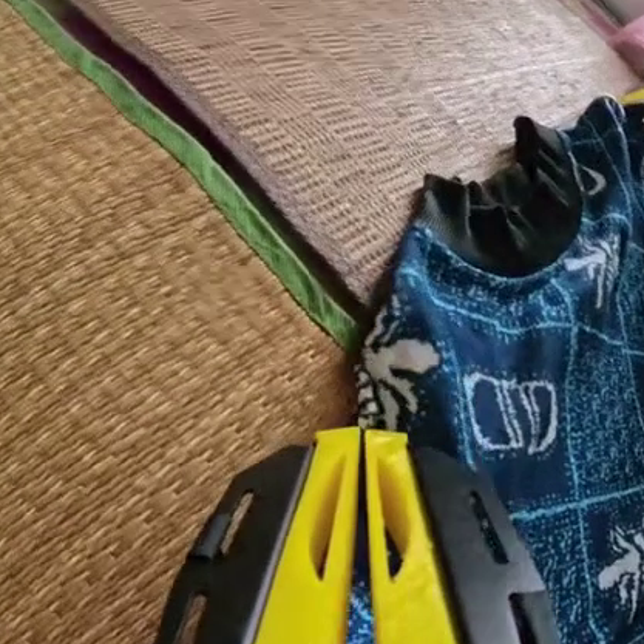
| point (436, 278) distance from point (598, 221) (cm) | 21.5 |
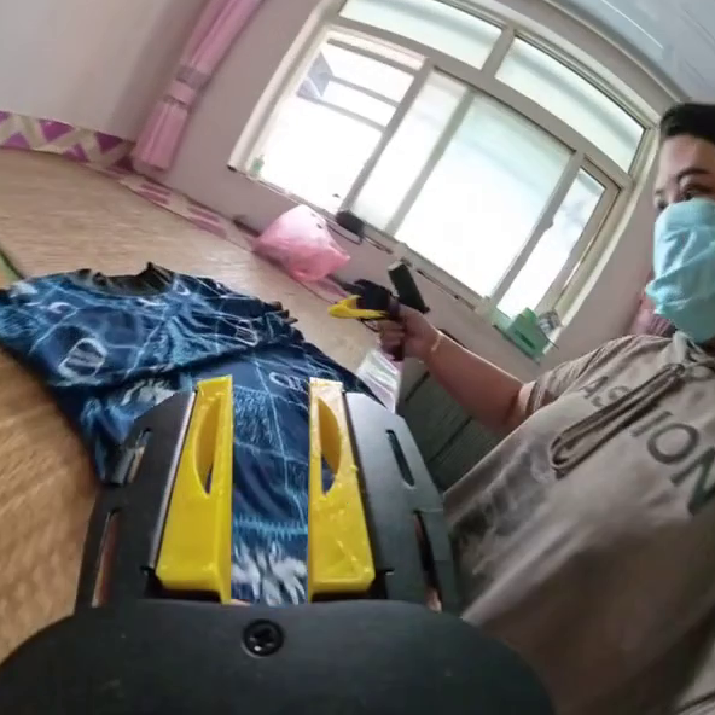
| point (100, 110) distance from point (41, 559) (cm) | 258.3 |
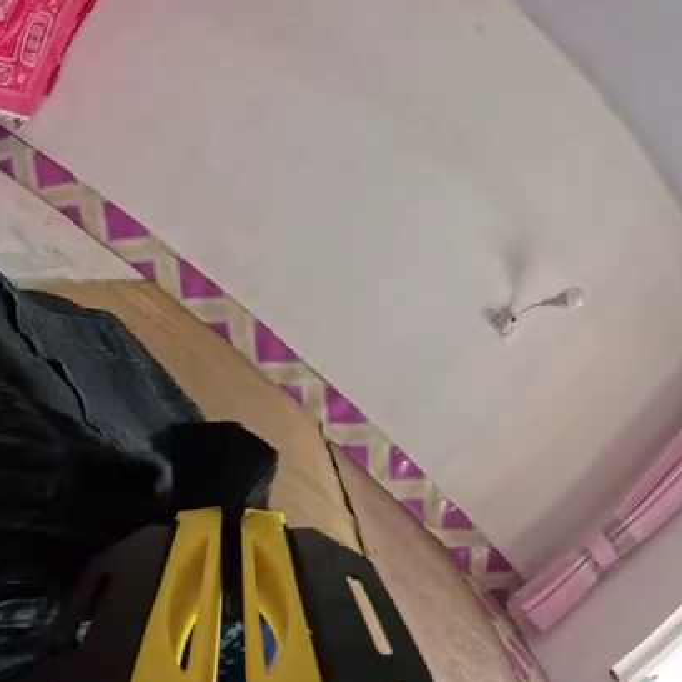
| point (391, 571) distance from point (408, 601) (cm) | 11.3 |
